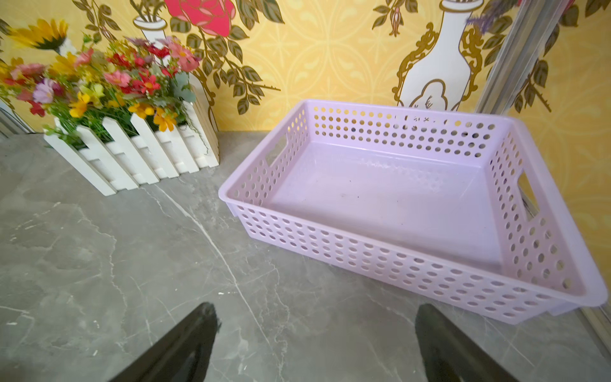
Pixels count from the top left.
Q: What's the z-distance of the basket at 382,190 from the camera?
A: approx. 354 mm
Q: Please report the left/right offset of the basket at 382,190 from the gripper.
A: 114 mm to the right
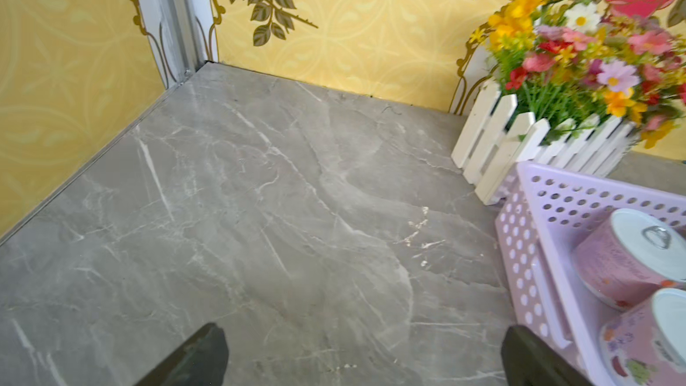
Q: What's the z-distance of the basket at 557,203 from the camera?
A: approx. 320 mm
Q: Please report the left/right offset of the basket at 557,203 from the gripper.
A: 216 mm to the right
